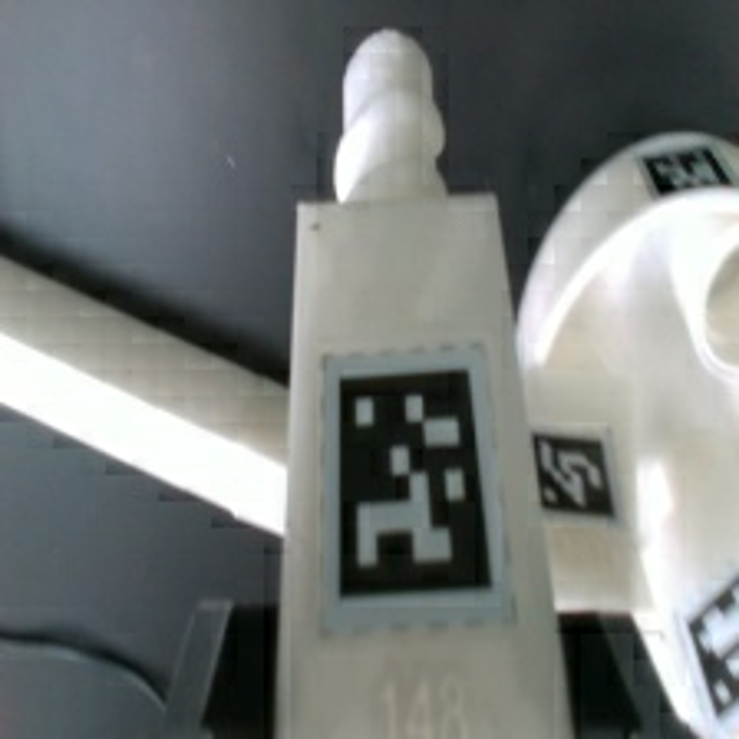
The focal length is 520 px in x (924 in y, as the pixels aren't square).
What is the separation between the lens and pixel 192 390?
21.8 cm

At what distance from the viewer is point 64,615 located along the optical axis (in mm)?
304

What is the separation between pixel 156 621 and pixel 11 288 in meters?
0.12

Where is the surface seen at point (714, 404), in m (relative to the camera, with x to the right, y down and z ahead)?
(0.125, 0.008, 0.193)

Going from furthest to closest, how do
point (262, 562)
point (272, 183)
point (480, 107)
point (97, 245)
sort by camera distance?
point (262, 562)
point (97, 245)
point (272, 183)
point (480, 107)

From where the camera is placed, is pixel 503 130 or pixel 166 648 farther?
pixel 166 648

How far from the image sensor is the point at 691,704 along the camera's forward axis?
163 mm

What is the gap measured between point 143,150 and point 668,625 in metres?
0.22

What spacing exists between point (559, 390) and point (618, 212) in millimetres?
37

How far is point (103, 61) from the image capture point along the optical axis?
0.20 meters

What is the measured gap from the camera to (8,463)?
273 mm

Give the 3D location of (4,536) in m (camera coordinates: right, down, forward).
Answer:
(-0.206, 0.054, 0.291)

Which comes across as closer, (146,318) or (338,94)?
(338,94)

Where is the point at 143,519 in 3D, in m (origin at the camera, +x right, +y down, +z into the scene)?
(-0.120, 0.045, 0.271)

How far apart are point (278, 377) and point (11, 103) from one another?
0.12 m

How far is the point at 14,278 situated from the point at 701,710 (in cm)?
27.8

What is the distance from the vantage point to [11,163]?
8.73 inches

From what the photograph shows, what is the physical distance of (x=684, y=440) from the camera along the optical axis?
19.8cm

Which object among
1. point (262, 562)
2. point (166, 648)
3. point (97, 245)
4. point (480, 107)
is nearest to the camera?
point (480, 107)

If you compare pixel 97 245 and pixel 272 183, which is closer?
pixel 272 183

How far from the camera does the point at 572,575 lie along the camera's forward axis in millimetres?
134

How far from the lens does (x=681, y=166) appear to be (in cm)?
16.7

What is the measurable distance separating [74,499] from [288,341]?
137 millimetres
